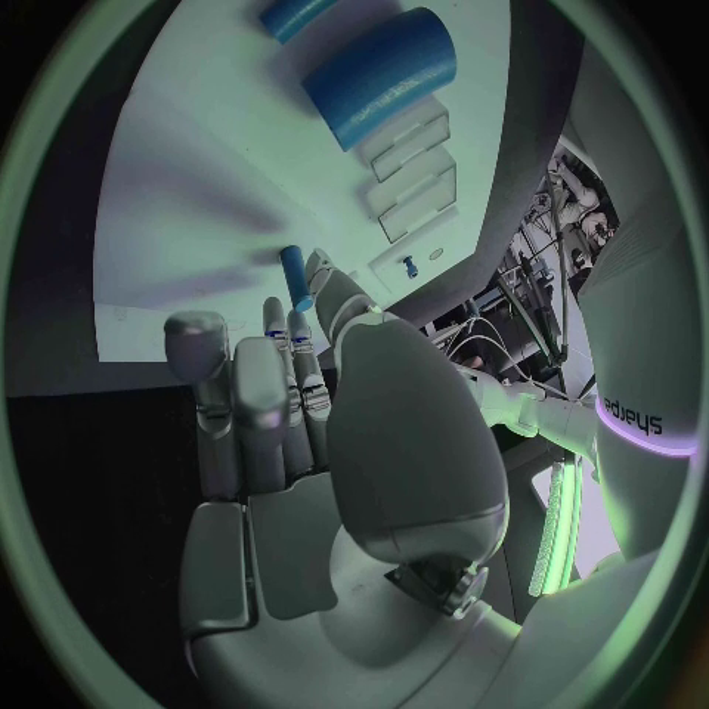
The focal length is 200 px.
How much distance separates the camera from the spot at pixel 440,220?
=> 18.2 cm
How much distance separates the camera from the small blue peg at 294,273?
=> 13.0 cm
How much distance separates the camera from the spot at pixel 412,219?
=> 14.5 cm
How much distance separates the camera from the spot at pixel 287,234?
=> 13.2 cm
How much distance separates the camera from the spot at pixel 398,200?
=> 12.3 cm
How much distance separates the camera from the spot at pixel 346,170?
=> 10.6 cm
